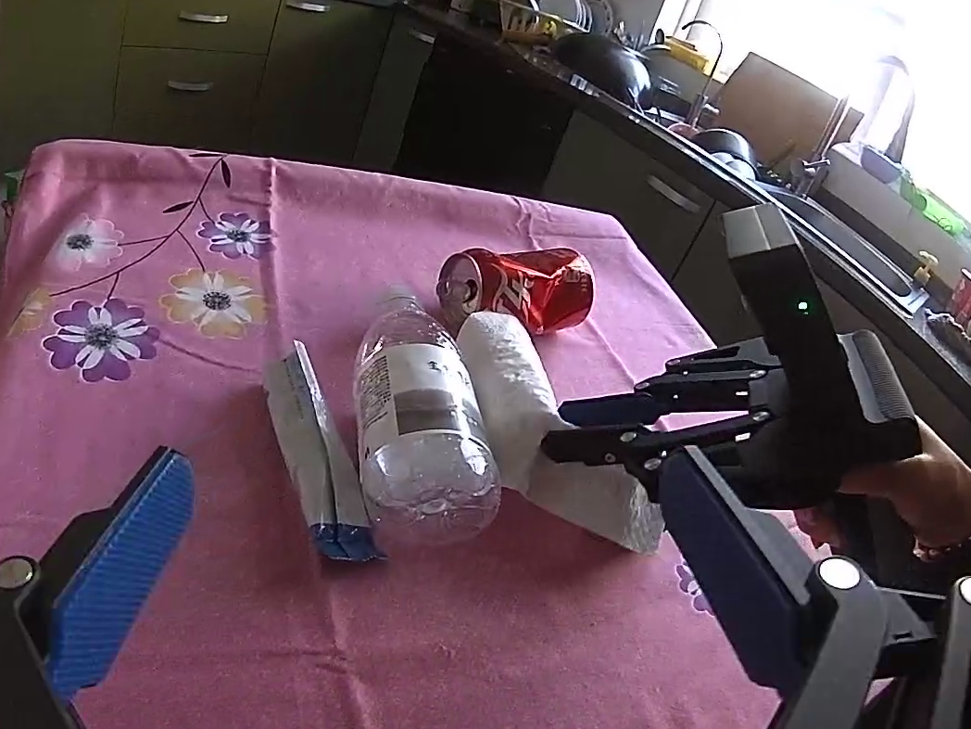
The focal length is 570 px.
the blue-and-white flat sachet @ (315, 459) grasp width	30 millimetres
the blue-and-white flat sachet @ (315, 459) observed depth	256 millimetres
